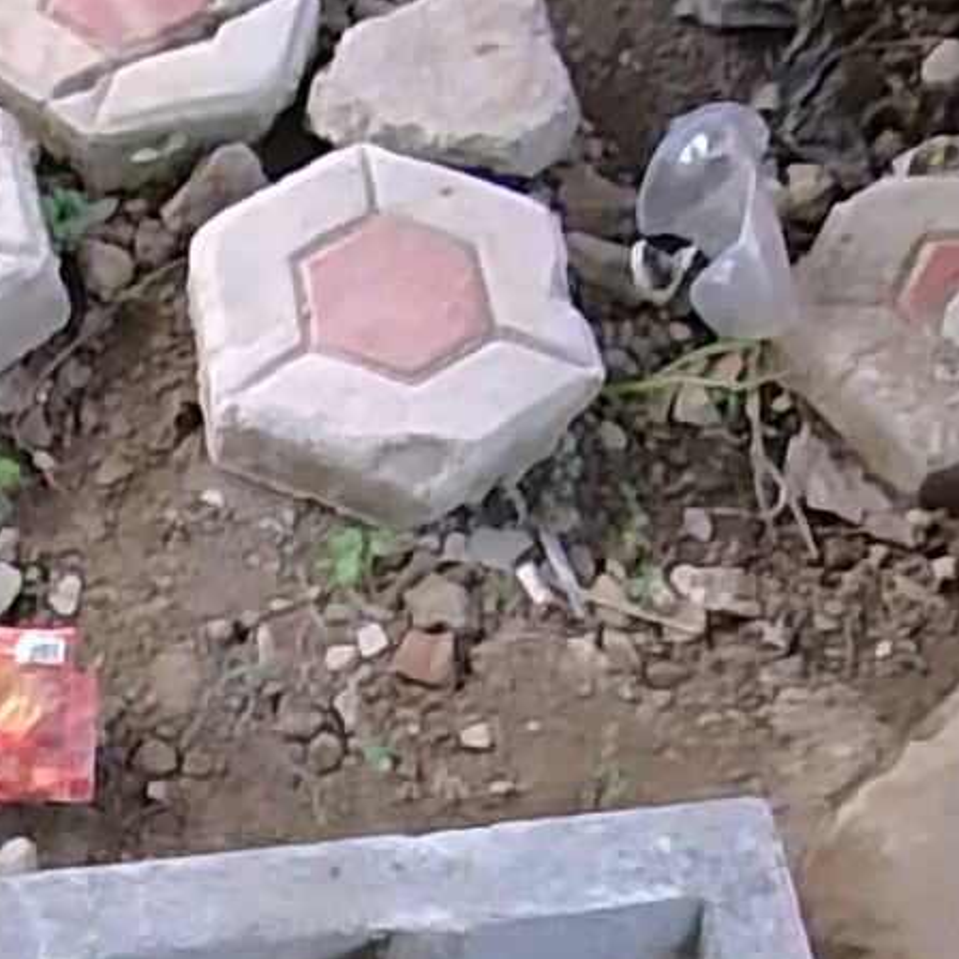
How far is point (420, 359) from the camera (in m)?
0.719
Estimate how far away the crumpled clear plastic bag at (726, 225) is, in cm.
77.9
